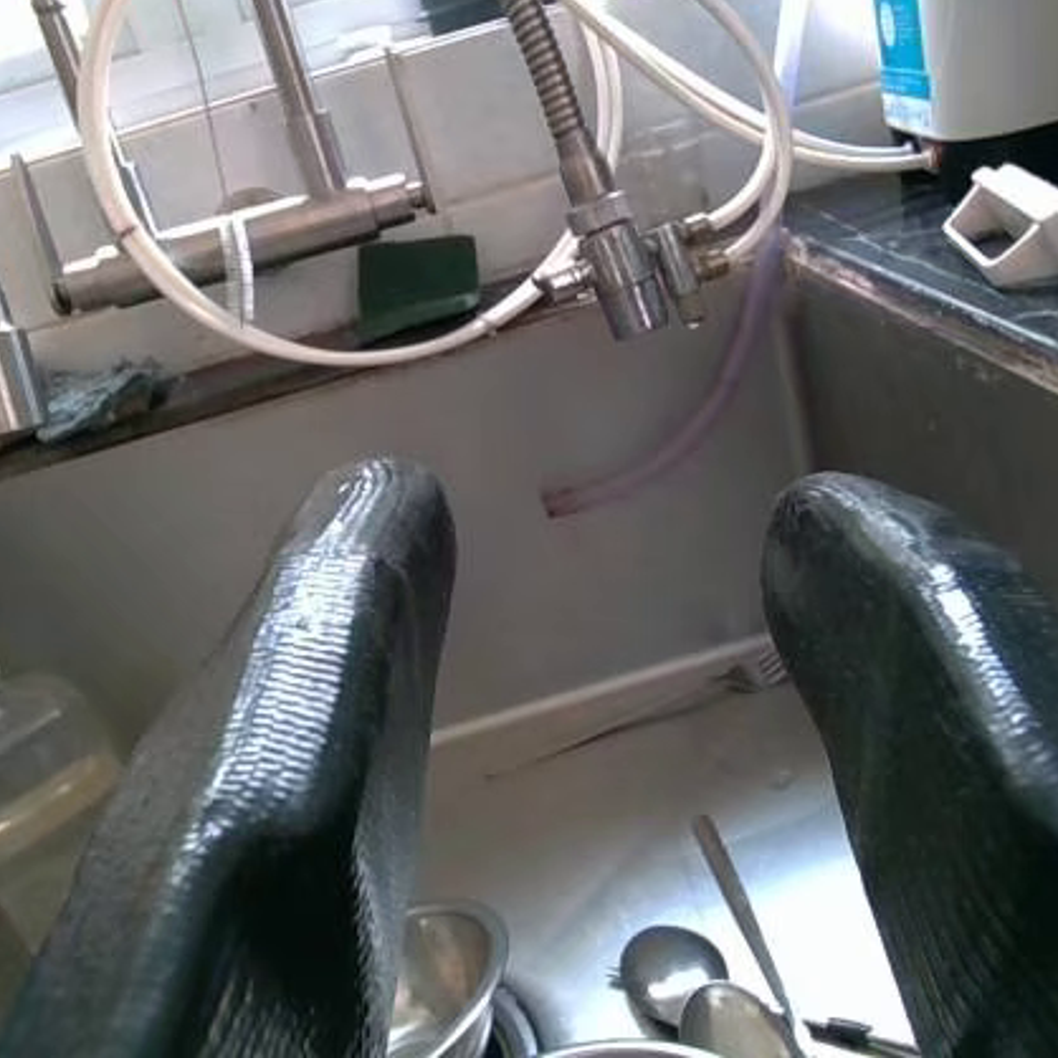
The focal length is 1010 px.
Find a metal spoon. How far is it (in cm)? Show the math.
Position in the image: (669, 963)
Endpoints: (632, 1004), (700, 936)
Apparent size = √((700 − 632)² + (1004 − 936)²) = 96 px
Physical size ≈ 3.8 cm
Distance from the camera = focal length × physical size ÷ apparent size = 1010 × 3.8 ÷ 96 = 40.0 cm
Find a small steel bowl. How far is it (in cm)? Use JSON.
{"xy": [454, 942], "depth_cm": 39.1}
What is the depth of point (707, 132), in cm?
47.6
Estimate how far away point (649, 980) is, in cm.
38.9
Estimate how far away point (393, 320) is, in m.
0.484
